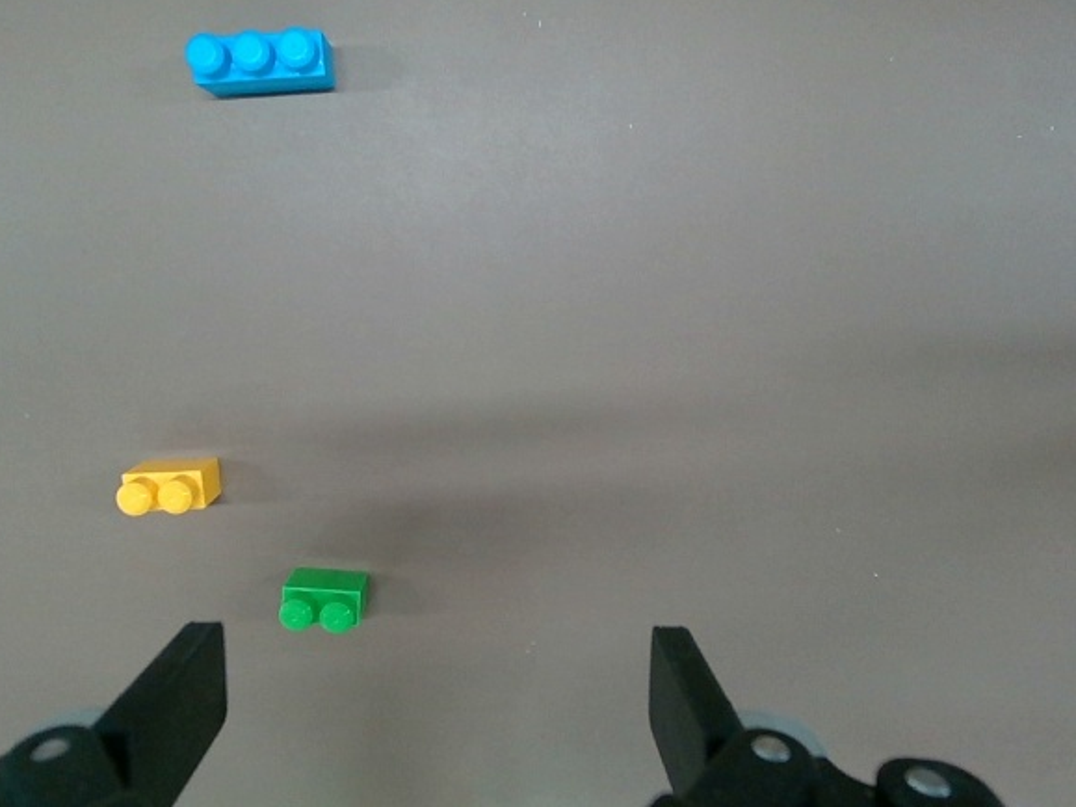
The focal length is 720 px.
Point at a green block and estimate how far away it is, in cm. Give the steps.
Pixel: (318, 594)
Endpoints: (282, 597), (365, 603)
Size in the image = sqrt((365 - 282)^2 + (603 - 597)^2) = 83 px
True size ≈ 6.6 cm
Depth = focal length * true size / size in the image = 720 * 6.6 / 83 = 57.3 cm
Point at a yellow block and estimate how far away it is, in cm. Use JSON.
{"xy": [173, 486], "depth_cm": 54.8}
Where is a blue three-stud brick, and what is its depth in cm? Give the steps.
Pixel: (288, 62)
Endpoints: (190, 66), (331, 57)
Size in the image = sqrt((331 - 190)^2 + (66 - 57)^2) = 141 px
True size ≈ 9.7 cm
Depth = focal length * true size / size in the image = 720 * 9.7 / 141 = 49.5 cm
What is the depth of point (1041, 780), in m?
0.652
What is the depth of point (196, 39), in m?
0.497
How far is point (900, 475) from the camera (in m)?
0.605
